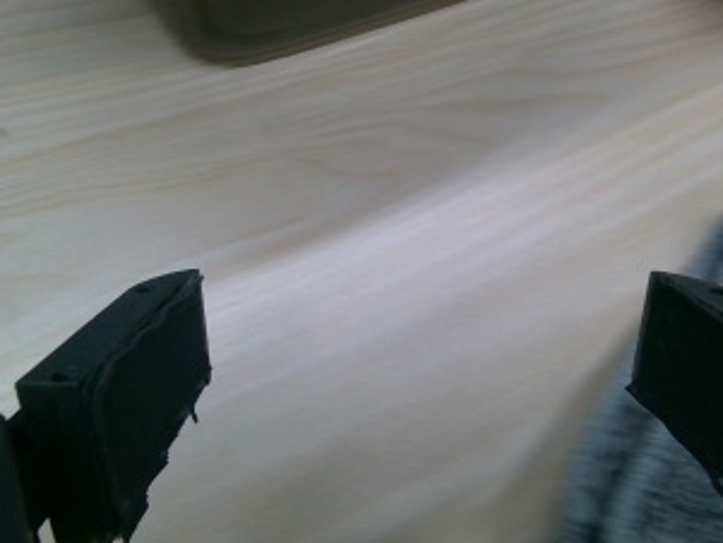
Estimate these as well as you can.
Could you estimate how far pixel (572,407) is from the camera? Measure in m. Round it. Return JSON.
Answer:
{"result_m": 0.14}
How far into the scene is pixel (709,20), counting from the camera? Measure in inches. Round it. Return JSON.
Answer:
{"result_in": 9}
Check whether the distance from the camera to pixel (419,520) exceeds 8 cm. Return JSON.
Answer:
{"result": true}
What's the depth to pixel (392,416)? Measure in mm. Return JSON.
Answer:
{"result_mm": 134}
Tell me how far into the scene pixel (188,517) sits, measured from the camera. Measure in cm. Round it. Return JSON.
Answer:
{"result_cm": 12}
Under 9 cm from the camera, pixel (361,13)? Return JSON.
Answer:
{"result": false}
